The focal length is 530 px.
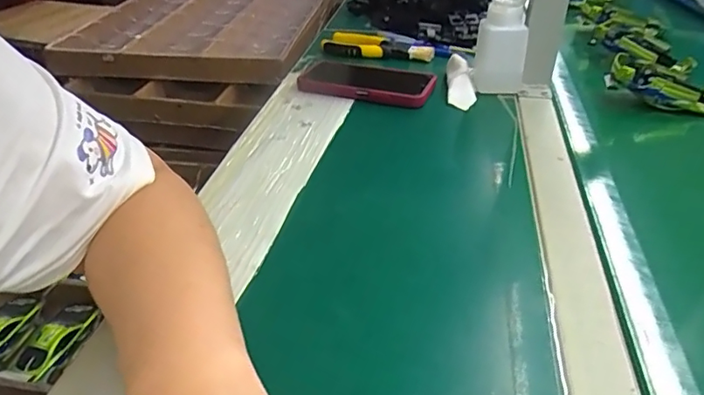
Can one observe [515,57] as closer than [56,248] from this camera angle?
No

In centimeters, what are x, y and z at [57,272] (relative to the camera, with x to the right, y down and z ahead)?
(-17.8, 4.5, 31.9)

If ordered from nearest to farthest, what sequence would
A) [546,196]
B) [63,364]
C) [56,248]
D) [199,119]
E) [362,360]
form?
1. [56,248]
2. [362,360]
3. [546,196]
4. [63,364]
5. [199,119]

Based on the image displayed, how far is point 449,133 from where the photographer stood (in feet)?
1.978

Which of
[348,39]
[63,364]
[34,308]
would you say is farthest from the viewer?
[348,39]

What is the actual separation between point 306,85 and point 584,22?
1.601ft

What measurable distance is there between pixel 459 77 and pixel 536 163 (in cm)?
18.6

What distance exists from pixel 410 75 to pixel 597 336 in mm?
424

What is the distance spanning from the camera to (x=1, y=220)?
26.8 cm

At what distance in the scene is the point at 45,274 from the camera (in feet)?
1.030

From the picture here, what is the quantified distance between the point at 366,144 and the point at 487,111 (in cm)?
15.4

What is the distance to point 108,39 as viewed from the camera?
1.040 meters

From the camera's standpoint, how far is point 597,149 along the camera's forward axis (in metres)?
0.678

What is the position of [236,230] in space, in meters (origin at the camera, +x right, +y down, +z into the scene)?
(-0.094, 0.027, 0.432)

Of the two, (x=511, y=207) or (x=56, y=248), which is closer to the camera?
(x=56, y=248)

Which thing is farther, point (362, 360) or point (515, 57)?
point (515, 57)

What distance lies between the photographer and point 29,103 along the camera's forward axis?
0.913ft

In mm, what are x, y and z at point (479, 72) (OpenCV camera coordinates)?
(161, -158, 671)

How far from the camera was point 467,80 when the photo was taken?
65.2cm

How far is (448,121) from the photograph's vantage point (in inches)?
24.40

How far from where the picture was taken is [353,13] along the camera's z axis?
950 millimetres

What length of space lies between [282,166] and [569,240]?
27.3cm

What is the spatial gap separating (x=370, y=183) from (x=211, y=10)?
0.801m
